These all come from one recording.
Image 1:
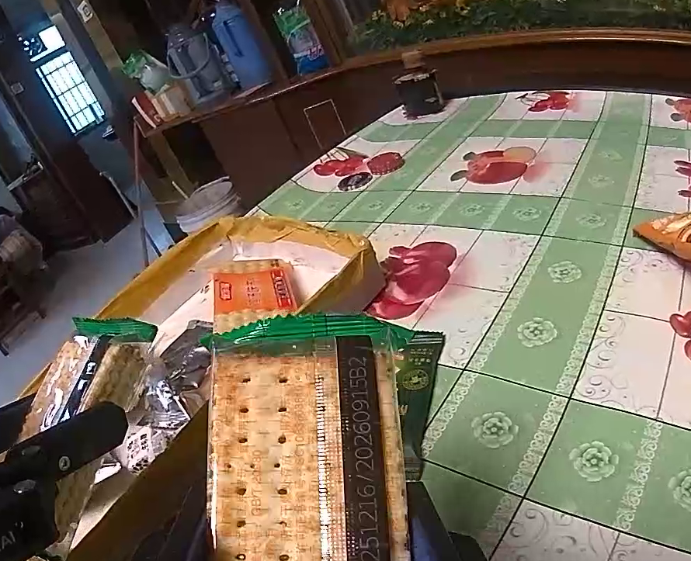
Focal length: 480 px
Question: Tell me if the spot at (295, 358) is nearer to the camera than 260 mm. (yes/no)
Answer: yes

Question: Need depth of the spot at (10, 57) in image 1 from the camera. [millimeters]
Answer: 2726 mm or so.

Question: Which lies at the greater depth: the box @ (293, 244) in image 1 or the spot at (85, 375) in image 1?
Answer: Looks like the box @ (293, 244) in image 1.

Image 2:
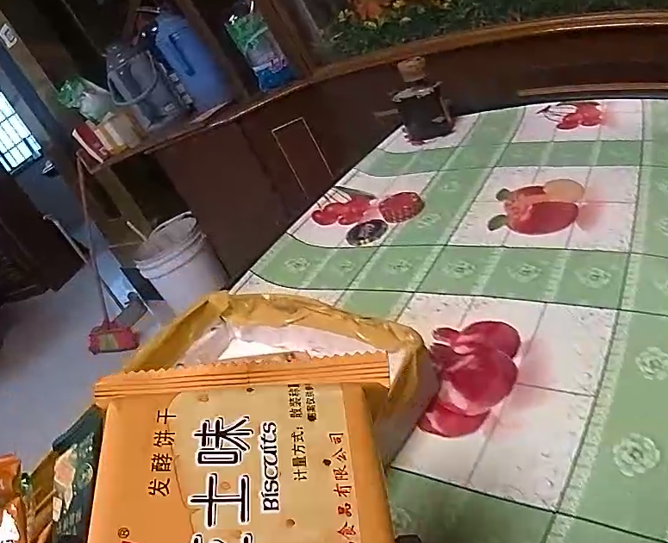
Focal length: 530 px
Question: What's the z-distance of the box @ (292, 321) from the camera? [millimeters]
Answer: The depth is 339 mm.

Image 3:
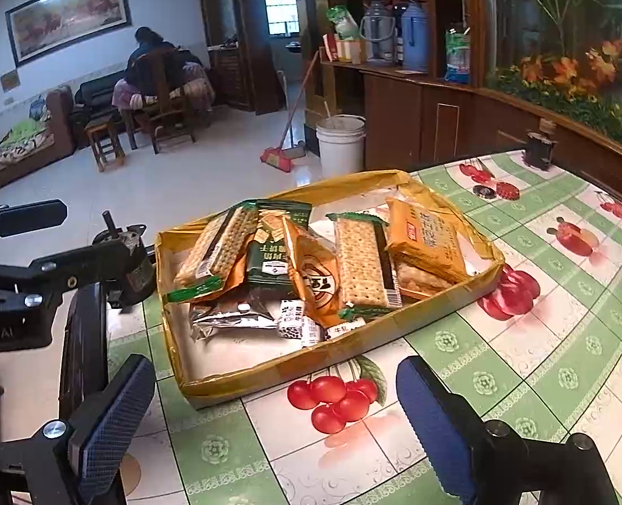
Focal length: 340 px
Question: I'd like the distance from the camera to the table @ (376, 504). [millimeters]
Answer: Its depth is about 159 mm.

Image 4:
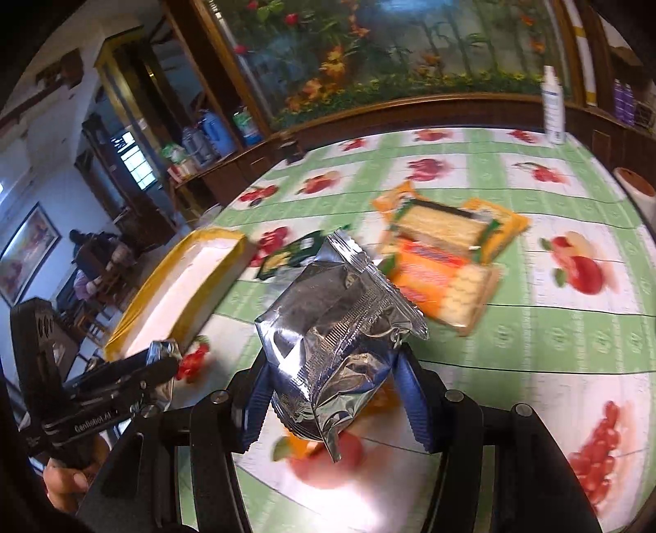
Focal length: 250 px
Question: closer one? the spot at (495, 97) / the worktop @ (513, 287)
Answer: The worktop @ (513, 287) is nearer.

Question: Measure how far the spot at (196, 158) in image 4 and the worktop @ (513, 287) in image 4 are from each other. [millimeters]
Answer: My estimate is 1926 mm.

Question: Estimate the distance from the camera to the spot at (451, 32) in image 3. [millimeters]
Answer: Its depth is about 1202 mm.

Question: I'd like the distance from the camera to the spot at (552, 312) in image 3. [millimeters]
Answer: 266 mm or so.

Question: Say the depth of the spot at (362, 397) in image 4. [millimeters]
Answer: Roughly 103 mm.

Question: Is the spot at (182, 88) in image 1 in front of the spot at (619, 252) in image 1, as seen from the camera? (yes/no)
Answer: no

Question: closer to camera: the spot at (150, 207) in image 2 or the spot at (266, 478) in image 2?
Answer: The closer one is the spot at (266, 478) in image 2.

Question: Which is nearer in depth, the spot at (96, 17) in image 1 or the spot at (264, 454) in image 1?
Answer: It looks like the spot at (264, 454) in image 1 is nearer.

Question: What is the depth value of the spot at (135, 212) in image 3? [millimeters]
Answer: Estimated at 2022 mm.

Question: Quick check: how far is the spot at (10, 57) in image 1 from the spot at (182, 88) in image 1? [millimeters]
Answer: Around 2282 mm.

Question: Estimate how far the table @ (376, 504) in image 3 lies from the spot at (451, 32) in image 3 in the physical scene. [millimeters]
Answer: About 1654 mm, straight-line.

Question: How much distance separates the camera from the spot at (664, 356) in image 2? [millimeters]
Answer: Looks like 238 mm.

